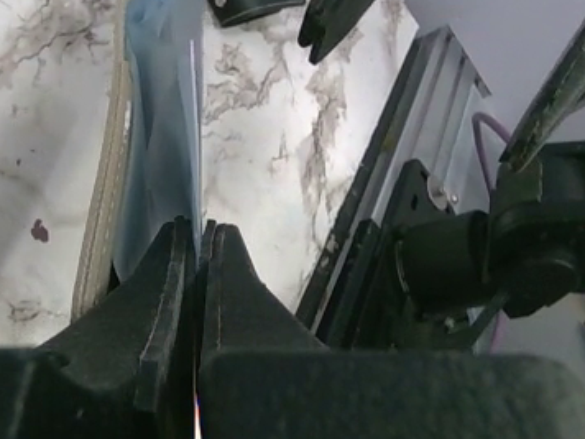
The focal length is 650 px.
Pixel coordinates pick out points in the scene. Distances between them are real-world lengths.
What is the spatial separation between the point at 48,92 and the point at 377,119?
29.3 centimetres

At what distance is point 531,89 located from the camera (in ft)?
2.227

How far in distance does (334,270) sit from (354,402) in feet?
1.247

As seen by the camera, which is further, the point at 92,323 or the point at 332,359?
the point at 92,323

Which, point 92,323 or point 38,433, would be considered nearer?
point 38,433

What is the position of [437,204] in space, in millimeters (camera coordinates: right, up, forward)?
(115, 13, 527)

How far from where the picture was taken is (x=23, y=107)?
0.264 m

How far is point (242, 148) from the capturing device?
1.221 feet

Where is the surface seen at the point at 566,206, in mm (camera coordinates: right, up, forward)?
(146, 8, 360)

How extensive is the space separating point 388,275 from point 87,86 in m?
0.239

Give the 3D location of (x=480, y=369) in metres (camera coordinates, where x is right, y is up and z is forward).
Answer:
(0.010, -0.008, 0.035)

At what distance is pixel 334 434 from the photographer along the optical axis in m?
0.032

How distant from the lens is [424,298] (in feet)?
1.432

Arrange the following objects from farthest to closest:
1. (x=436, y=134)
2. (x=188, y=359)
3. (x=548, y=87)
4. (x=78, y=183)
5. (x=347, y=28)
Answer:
(x=436, y=134)
(x=78, y=183)
(x=347, y=28)
(x=548, y=87)
(x=188, y=359)

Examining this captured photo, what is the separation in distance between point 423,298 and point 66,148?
25.8cm

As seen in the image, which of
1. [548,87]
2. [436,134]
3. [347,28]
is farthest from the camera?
[436,134]

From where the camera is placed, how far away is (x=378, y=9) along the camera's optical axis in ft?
1.860

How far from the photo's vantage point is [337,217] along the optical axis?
430mm

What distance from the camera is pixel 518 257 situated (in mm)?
376

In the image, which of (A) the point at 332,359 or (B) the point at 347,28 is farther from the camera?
(B) the point at 347,28

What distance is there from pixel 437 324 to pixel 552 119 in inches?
13.02

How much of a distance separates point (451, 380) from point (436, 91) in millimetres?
596

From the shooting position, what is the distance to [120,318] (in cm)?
8.9
